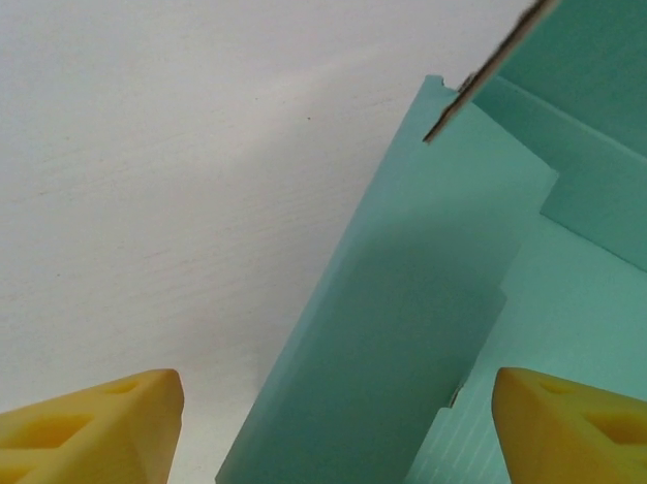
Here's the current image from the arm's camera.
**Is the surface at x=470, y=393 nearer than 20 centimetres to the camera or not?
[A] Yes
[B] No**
A

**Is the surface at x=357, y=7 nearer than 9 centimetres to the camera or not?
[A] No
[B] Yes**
A

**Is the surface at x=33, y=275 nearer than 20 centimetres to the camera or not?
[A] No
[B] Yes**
B

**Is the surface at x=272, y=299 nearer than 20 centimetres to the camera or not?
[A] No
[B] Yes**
B

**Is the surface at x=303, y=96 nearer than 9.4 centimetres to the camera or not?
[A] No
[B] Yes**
A

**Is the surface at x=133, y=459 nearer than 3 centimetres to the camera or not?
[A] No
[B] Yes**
A

